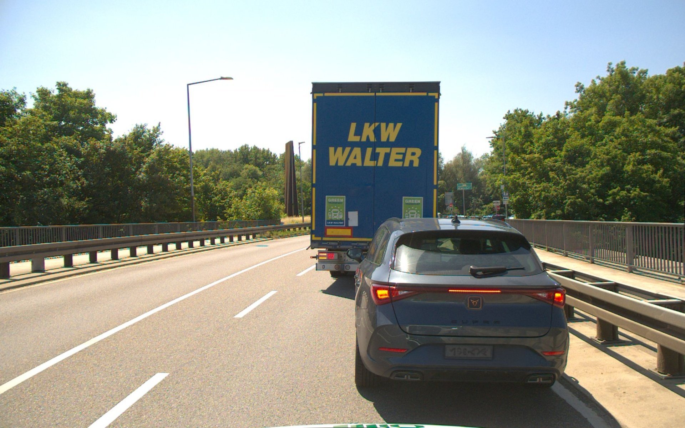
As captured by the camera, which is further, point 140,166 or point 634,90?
point 634,90

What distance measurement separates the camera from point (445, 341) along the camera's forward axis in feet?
13.4

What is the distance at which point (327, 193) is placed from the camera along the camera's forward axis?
38.2 feet

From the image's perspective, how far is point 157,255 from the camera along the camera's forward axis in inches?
787

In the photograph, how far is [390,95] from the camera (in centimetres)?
1147

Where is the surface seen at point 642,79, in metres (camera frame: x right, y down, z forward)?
(33.56, -14.28, 65.73)

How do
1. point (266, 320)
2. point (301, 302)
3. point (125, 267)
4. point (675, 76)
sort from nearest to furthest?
point (266, 320), point (301, 302), point (125, 267), point (675, 76)

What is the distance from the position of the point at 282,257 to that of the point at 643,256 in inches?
469

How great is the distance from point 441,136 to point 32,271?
1037 centimetres

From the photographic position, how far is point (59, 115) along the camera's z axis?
32554 mm

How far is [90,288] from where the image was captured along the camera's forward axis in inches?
469

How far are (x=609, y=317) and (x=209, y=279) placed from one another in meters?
9.71

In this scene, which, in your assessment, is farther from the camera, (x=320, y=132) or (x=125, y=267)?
(x=125, y=267)

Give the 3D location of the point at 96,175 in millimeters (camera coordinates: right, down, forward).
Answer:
(-13004, -1722, 29775)

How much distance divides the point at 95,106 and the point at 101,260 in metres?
20.9

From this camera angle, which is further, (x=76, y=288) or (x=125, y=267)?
(x=125, y=267)

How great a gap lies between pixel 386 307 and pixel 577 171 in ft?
151

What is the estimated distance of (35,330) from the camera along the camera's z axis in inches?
294

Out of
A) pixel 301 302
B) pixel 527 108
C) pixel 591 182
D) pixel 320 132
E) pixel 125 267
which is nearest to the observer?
pixel 301 302

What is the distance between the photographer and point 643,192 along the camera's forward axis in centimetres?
4133

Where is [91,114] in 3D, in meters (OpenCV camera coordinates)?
(-15.18, -5.42, 34.01)

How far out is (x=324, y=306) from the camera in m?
9.43

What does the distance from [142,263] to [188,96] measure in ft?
55.2
